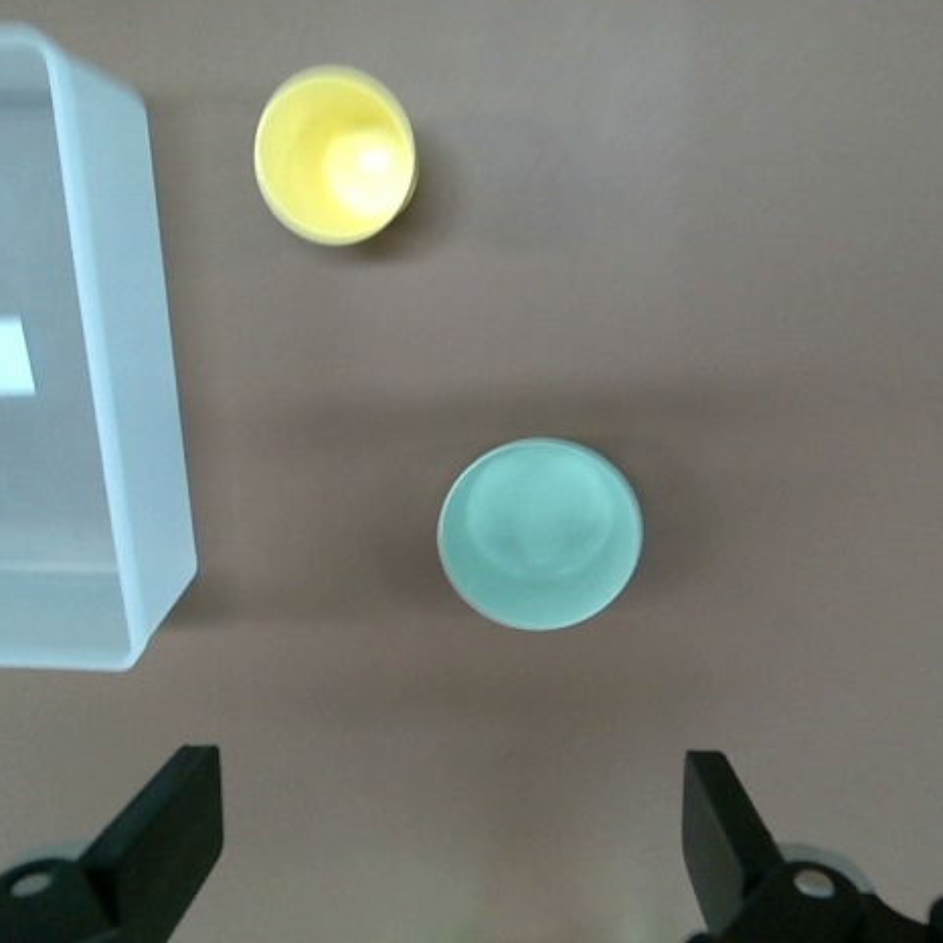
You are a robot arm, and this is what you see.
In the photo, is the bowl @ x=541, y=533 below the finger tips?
no
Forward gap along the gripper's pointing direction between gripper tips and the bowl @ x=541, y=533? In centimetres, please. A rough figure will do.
35 cm
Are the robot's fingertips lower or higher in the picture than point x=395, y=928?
higher
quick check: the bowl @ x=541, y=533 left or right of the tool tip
right
